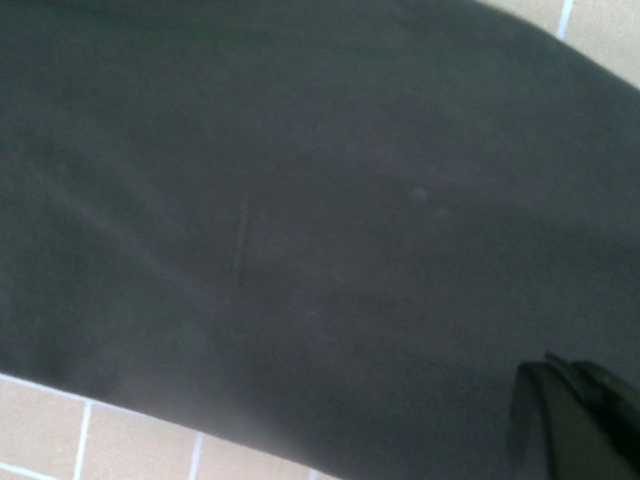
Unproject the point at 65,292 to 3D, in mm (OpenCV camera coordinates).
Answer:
(-98, 20, 237)

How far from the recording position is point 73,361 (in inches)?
9.44

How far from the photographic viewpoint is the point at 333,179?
0.216 m

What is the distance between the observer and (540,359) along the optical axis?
0.211 meters

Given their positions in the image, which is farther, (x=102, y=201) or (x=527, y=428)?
(x=102, y=201)

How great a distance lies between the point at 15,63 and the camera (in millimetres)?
231

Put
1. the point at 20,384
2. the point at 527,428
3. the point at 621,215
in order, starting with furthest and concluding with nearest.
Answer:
the point at 20,384 > the point at 621,215 > the point at 527,428

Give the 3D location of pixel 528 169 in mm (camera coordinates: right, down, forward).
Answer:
(71, -24, 205)

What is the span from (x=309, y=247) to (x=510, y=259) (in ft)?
0.234

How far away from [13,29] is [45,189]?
0.060 m

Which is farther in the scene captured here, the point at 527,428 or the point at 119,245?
the point at 119,245

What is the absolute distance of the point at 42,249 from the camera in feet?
0.776

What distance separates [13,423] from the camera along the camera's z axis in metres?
0.251

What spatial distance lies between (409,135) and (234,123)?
6.3cm

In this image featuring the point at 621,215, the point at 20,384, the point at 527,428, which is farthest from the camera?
the point at 20,384

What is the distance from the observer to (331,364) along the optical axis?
22.2 cm

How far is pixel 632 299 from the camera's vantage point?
20.5cm

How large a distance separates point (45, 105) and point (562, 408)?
0.211m

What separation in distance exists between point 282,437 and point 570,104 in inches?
6.24

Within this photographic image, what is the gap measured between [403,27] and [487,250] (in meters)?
0.083

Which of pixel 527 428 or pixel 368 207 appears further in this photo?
pixel 368 207

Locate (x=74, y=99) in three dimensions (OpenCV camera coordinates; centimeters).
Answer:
(-9.1, -5.2, 22.9)

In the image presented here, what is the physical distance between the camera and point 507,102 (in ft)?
0.677
